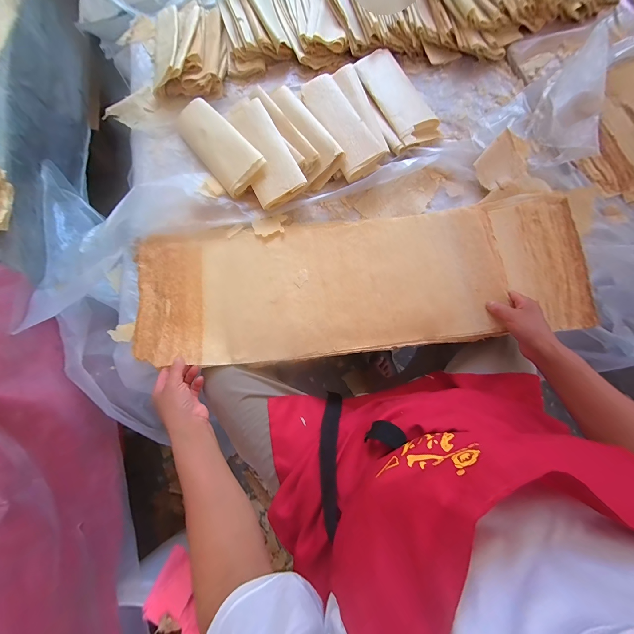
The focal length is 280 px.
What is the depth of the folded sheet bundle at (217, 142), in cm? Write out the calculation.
Edge pixels: (181, 111), (251, 181)
Real size ≈ 21.9 cm
Apparent size = √((251 − 181)² + (181 − 111)²) = 99 px
Distance from the camera = focal length × real size ÷ apparent size = 280 × 21.9 ÷ 99 = 61.9 cm
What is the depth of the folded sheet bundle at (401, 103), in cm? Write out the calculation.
Edge pixels: (366, 56), (427, 140)
Real size ≈ 25.0 cm
Apparent size = √((427 − 366)² + (140 − 56)²) = 104 px
Distance from the camera = focal length × real size ÷ apparent size = 280 × 25.0 ÷ 104 = 67.3 cm
